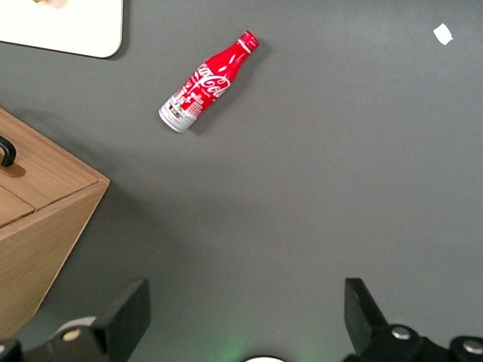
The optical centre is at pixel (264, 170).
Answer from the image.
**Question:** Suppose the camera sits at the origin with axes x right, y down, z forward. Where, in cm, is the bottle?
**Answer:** (-7.2, -14.0, 48.5)

